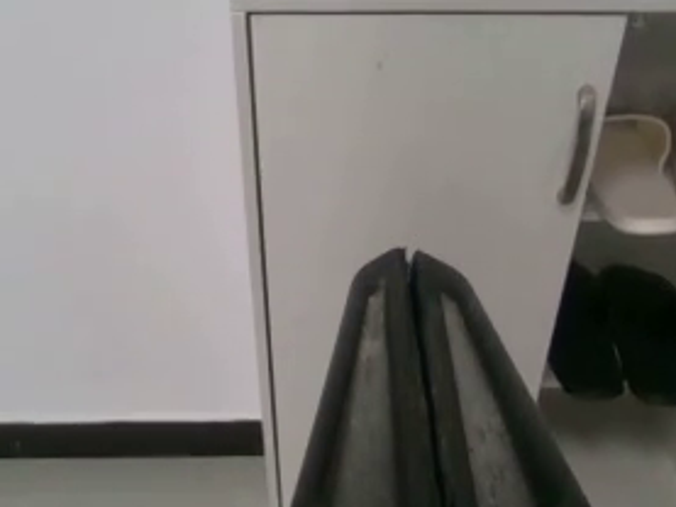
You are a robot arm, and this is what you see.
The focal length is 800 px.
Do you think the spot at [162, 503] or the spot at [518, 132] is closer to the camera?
spot at [518, 132]
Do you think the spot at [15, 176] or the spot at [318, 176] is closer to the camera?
spot at [318, 176]
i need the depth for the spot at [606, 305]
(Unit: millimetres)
807
